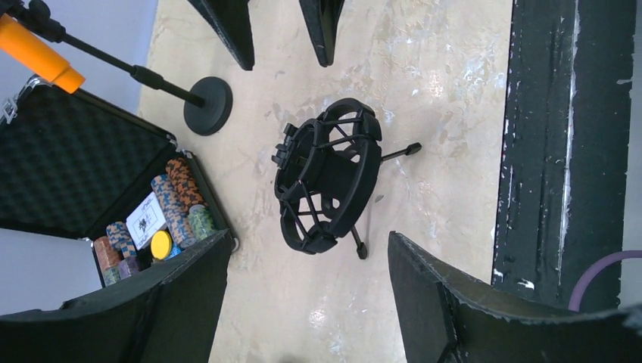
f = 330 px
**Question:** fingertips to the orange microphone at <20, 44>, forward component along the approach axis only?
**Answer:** The gripper's remaining advance to be level with the orange microphone at <20, 44> is 25 cm.

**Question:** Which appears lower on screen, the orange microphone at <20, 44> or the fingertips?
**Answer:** The fingertips are lower in the photo.

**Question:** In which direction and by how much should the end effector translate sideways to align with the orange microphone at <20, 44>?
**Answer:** The horizontal offset in the image from the tool tip to the orange microphone at <20, 44> is 30 cm to the left.

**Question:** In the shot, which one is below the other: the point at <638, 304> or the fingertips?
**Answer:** The point at <638, 304> appears below the fingertips in the shot.

